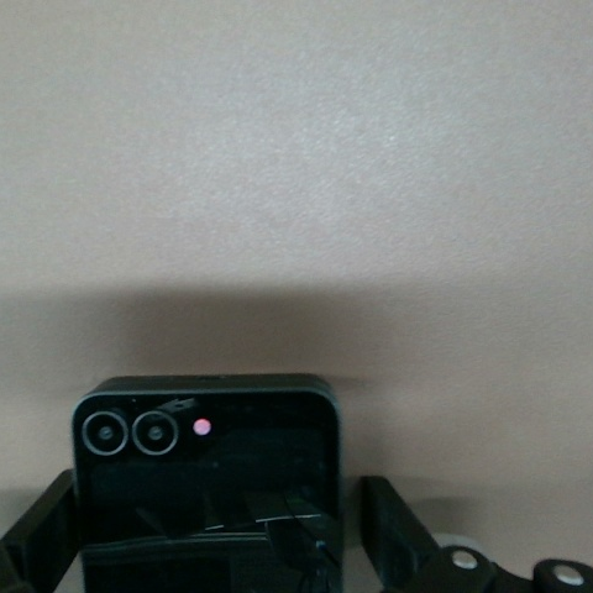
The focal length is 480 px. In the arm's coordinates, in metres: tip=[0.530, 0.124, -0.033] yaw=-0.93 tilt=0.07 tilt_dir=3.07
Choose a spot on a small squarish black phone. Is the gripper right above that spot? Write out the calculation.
Small squarish black phone: pixel (206, 481)
Going straight down, the gripper lands at: (228, 482)
Offset right in the image ~ -0.001 m
Offset up in the image ~ 0.021 m
Image right, in the arm's axes = (cos(yaw), sin(yaw)) = (cos(-0.93), sin(-0.93)) = (0.598, -0.802)
Image up, in the arm's axes = (-sin(yaw), cos(yaw)) = (0.802, 0.598)
Move = offset right * image right + offset up * image up = -0.001 * (0.598, -0.802) + 0.021 * (0.802, 0.598) = (0.016, 0.013) m
Target = tip + move = (0.530, 0.124) + (0.016, 0.013) = (0.546, 0.137) m
Length of the move = sqrt(0.016**2 + 0.013**2) = 0.021 m
Lined up (within 0.02 m)? 0.021 >= 0.02, so no
